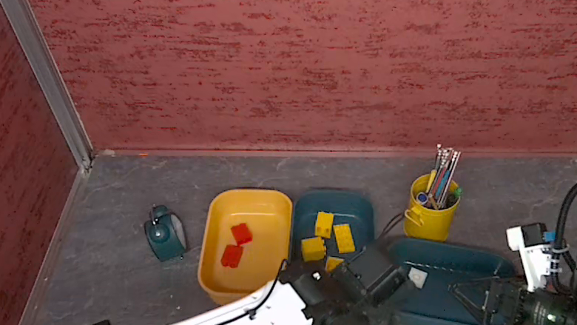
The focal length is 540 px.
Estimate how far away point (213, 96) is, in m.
1.155
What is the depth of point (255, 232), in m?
1.088
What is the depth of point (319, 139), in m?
1.257
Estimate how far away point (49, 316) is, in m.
0.979
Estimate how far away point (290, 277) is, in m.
0.578
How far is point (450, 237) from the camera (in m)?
1.101
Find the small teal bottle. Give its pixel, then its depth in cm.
(166, 230), 100.6 cm
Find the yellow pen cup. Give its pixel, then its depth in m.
(430, 215), 1.019 m
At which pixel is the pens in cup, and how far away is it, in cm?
(447, 161), 101.0 cm
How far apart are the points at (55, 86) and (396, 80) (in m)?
0.706
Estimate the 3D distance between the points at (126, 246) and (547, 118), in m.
0.954
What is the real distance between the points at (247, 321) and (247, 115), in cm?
75.1
